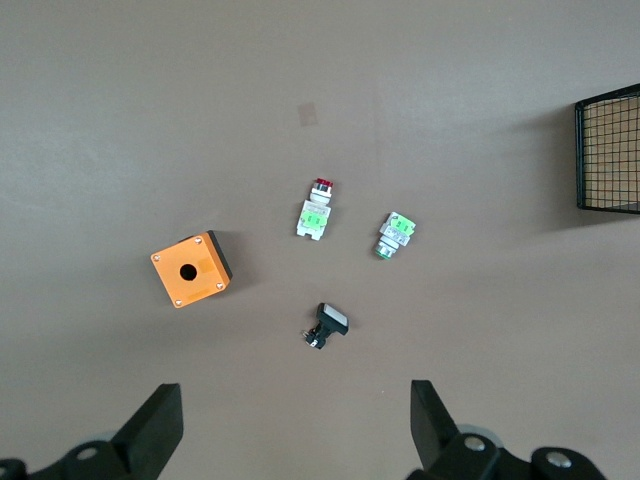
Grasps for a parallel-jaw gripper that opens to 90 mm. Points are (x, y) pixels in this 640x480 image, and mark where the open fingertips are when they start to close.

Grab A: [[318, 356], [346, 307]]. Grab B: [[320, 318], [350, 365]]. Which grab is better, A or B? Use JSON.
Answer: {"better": "A", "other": "finger_hits_object"}

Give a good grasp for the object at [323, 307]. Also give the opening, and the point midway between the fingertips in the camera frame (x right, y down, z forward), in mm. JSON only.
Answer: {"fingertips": [[305, 344], [345, 310]], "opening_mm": 78, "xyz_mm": [3, 123, 573]}

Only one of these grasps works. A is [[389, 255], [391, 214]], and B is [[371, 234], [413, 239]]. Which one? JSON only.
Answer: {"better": "B", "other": "finger_hits_object"}

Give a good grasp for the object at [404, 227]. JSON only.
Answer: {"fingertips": [[373, 222], [410, 243]]}

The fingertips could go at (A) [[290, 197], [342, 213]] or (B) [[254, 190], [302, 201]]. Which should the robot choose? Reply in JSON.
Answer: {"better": "A", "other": "finger_hits_object"}

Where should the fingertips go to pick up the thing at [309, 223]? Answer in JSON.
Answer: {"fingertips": [[296, 201], [335, 213]]}

